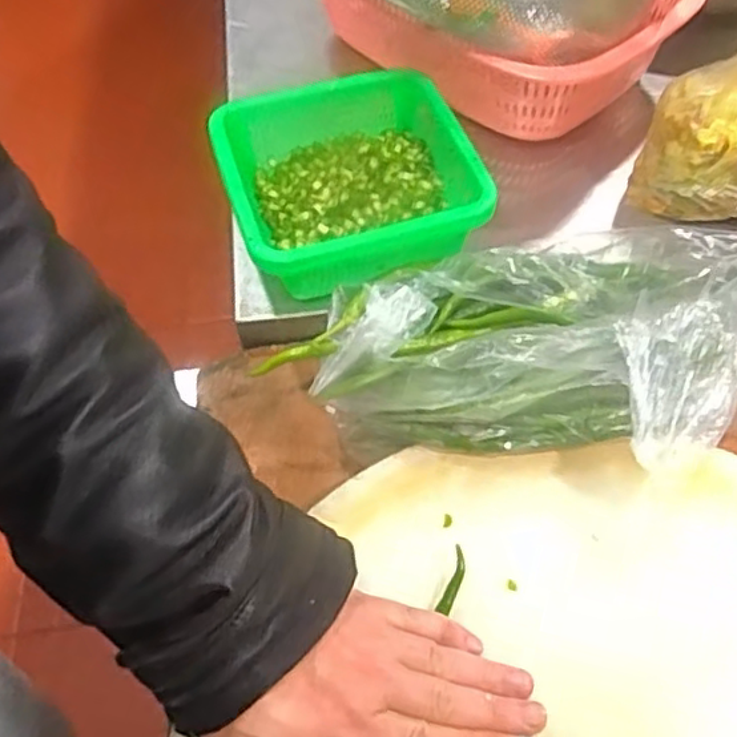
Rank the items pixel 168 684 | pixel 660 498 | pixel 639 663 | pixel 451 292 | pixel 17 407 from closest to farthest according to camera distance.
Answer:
pixel 17 407
pixel 168 684
pixel 639 663
pixel 660 498
pixel 451 292

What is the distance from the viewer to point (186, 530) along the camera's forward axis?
1.131ft

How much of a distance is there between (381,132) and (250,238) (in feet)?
0.568

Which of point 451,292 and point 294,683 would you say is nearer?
point 294,683

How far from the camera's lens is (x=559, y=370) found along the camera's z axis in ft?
1.431

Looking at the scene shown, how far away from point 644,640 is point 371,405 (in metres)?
0.201

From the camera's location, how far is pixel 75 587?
1.116ft

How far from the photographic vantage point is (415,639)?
388 millimetres

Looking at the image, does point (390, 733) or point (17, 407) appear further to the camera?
point (390, 733)

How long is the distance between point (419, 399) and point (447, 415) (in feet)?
0.065

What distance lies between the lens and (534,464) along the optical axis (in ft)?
1.525

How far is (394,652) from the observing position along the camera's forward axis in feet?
1.243

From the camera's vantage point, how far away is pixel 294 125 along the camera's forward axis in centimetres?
62.8

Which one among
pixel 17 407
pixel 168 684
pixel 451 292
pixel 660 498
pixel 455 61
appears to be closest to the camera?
pixel 17 407

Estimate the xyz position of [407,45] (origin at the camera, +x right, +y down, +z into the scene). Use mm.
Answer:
(36, -275, 671)

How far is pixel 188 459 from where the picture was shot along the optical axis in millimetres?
353

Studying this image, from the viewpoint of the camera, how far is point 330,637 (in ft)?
1.218

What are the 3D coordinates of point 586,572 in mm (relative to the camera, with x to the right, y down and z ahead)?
(123, 115, 426)

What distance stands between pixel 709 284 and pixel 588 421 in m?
0.110

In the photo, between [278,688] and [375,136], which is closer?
[278,688]

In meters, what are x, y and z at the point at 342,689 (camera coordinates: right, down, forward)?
(-0.011, 0.149, 0.360)

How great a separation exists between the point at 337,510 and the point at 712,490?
22.0cm

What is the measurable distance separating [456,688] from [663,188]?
414 mm
